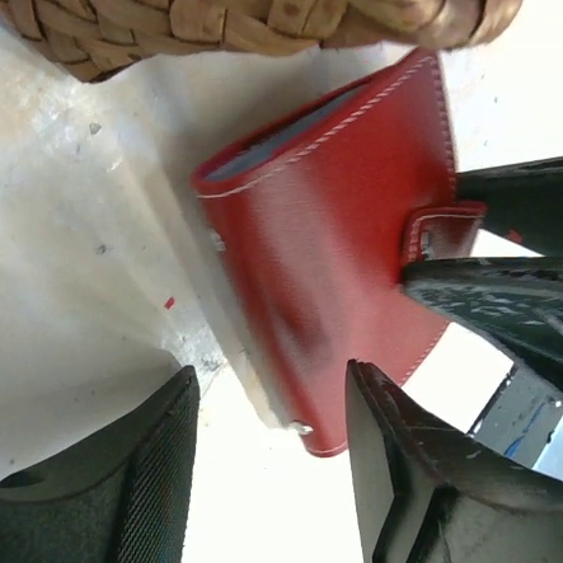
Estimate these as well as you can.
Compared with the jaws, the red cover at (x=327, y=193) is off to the right.
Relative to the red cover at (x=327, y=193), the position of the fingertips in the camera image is lower.
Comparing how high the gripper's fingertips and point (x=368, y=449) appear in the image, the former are higher.
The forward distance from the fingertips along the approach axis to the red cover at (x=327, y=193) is 2.4cm.
